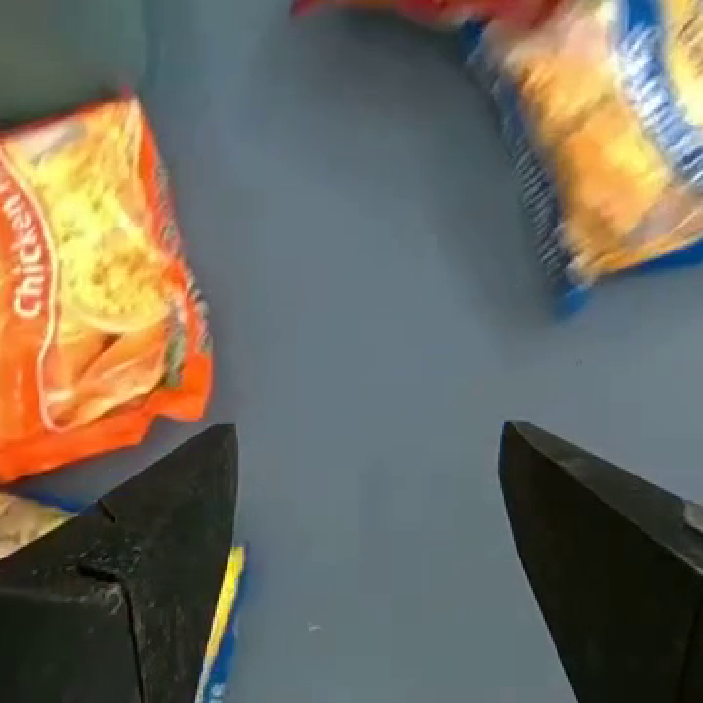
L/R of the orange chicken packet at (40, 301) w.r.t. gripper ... Left.
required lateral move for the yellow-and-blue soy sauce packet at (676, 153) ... Right.
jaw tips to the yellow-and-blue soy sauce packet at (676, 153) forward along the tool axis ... 5.1 inches.
